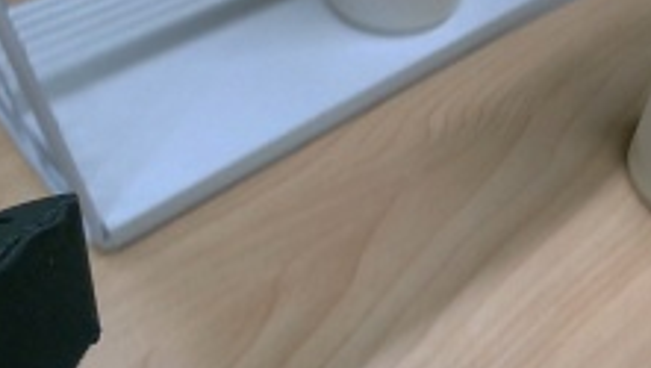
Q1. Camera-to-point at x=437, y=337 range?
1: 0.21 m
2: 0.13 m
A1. 1

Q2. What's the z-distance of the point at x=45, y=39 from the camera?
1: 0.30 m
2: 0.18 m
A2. 1

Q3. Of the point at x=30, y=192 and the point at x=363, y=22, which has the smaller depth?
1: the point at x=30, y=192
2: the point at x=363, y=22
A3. 1

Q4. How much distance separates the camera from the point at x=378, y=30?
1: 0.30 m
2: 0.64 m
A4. 1

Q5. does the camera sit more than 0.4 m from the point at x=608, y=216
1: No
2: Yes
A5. 1

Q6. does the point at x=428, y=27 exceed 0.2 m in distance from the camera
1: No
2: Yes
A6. 2

